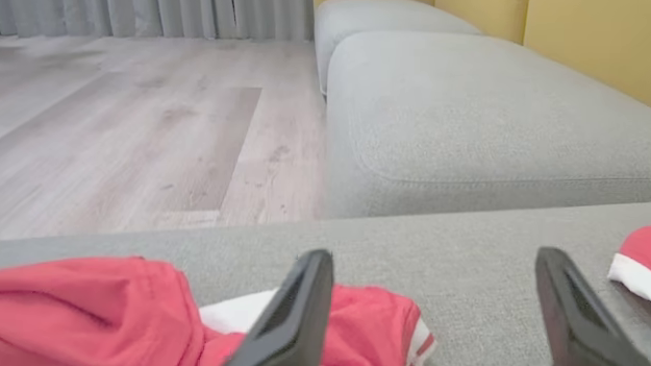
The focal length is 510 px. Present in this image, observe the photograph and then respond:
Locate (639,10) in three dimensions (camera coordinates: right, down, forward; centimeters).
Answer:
(62.6, -35.3, 94.7)

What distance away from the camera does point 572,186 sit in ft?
1.823

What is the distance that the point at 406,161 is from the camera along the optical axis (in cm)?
59.1

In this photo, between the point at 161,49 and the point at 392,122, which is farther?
the point at 161,49

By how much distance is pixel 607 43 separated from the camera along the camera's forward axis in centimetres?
104.9

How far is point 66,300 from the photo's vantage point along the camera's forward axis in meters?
0.226

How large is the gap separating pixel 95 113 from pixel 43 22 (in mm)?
1868

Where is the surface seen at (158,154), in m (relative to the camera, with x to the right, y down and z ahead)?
(-0.461, -0.076, 1.584)

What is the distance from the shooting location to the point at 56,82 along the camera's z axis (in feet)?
7.767

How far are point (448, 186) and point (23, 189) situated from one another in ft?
3.873

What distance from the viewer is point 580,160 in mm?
575

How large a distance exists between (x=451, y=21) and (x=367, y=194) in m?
1.475

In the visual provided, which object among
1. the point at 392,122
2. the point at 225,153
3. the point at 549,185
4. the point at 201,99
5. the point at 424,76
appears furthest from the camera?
the point at 201,99

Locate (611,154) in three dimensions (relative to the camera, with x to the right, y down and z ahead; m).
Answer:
(0.353, -0.038, 0.582)

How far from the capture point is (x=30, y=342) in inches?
8.01

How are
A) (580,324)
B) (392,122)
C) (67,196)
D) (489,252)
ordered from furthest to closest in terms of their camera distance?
(67,196) > (392,122) > (489,252) > (580,324)

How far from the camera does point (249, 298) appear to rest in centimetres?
26.3

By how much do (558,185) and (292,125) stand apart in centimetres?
133.7

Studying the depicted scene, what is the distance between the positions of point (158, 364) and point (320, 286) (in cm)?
13.3

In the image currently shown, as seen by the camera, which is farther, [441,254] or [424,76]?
[424,76]

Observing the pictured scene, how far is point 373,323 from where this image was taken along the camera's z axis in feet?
0.698

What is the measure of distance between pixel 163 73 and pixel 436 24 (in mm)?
1373

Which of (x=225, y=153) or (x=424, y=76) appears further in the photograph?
(x=225, y=153)
